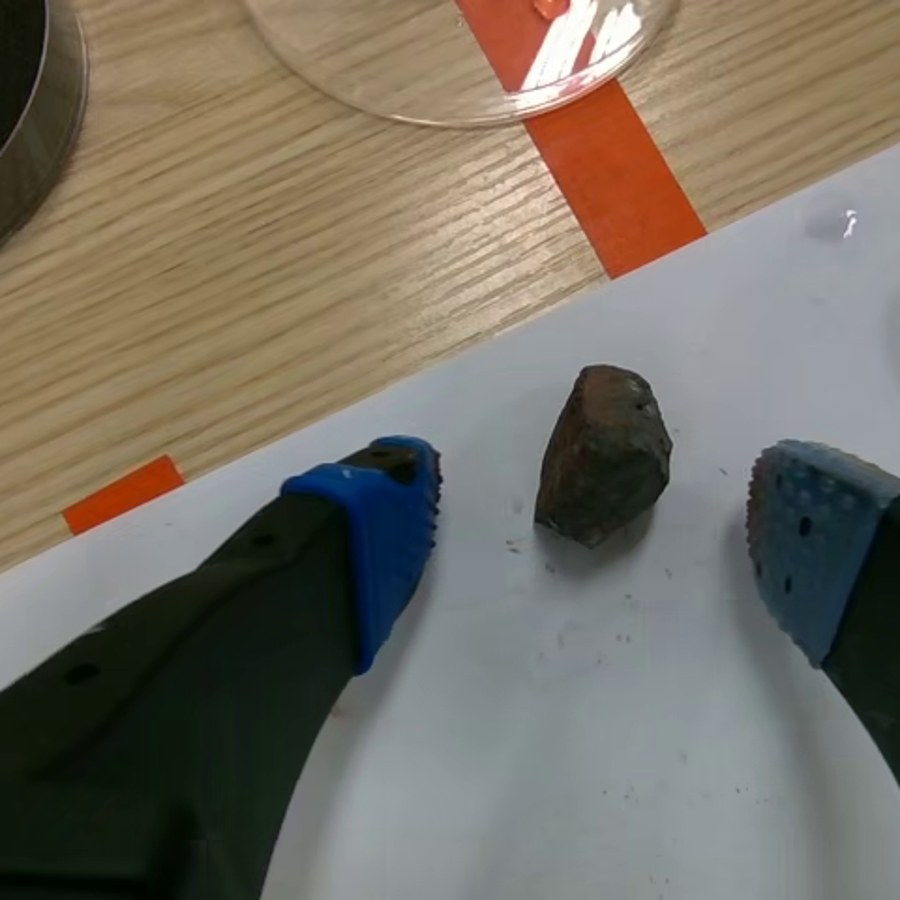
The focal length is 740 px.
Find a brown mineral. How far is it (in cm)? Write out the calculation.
Pixel: (600, 456)
Endpoints: (575, 540), (642, 379)
Size in the image = sqrt((642 - 575)^2 + (540 - 379)^2) = 174 px
Real size: about 2.7 cm
Distance from the camera = focal length * real size / size in the image = 740 * 2.7 / 174 = 11.5 cm
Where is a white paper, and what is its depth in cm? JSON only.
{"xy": [657, 752], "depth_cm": 11.9}
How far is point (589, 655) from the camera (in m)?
0.121
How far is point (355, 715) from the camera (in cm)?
11.8
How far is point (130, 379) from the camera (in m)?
0.127
